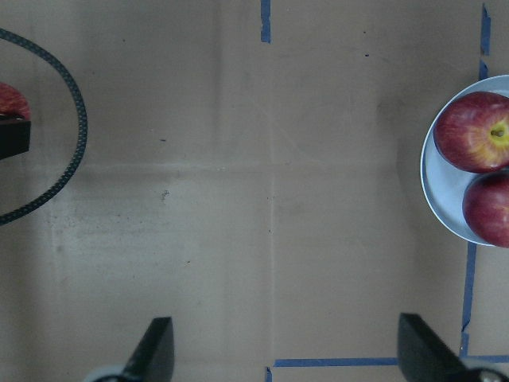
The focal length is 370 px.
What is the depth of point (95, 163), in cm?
40.8
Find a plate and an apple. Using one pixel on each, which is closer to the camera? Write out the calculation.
Plate: pixel (444, 182), depth: about 40.5 cm
Apple: pixel (471, 131), depth: about 33.8 cm
Compare the depths: 33.8 < 40.5
Closer: apple
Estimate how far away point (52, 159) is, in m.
0.406
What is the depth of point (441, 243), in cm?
42.2
